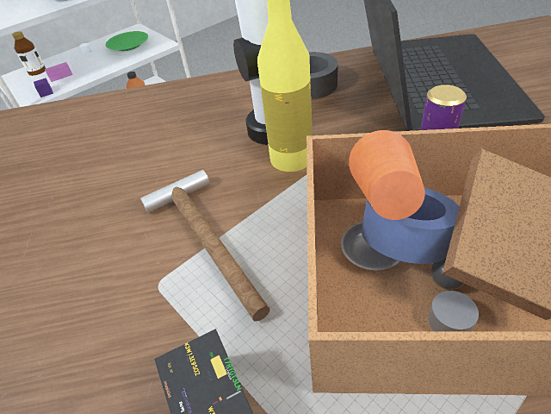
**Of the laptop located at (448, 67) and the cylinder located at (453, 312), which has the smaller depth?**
the cylinder

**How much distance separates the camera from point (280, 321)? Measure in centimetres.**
51.2 cm

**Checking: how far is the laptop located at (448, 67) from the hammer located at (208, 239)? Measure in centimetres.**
64.0 cm

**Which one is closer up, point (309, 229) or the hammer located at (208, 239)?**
point (309, 229)

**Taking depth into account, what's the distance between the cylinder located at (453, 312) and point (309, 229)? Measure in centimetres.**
18.8 cm

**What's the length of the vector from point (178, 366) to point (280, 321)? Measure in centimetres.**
14.4 cm

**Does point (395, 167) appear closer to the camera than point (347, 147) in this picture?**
yes

